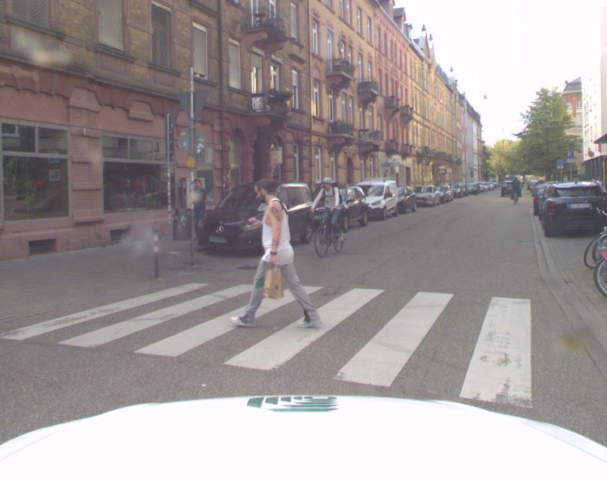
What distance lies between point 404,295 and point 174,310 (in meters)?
3.17

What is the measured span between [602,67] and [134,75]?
134 feet

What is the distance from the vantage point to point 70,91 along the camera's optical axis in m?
13.4

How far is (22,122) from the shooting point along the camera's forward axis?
39.7ft

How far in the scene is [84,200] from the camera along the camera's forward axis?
46.1ft

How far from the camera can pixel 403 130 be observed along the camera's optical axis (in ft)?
170

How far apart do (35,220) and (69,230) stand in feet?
3.51

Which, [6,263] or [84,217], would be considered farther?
[84,217]

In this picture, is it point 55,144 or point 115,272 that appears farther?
point 55,144

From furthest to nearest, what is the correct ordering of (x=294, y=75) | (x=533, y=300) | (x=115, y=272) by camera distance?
(x=294, y=75) > (x=115, y=272) > (x=533, y=300)

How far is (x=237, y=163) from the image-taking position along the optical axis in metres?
22.8

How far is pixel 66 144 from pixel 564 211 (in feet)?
44.6

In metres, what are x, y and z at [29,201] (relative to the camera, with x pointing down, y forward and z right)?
(-1.10, 15.33, -7.85)

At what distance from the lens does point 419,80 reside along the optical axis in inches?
2378

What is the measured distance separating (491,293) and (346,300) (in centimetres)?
219

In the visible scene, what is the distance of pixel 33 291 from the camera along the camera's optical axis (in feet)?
28.8

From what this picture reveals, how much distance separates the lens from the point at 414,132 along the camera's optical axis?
5702 centimetres

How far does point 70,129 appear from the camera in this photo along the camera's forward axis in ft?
44.3

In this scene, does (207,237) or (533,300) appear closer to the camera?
(533,300)

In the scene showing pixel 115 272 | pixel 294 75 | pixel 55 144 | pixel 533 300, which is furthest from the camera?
pixel 294 75

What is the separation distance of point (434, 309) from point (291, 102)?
21.5 m

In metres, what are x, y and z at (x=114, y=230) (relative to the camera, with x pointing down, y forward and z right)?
(-0.30, 15.32, -5.36)

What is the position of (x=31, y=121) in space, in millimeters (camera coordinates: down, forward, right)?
(-2739, 12397, -6394)
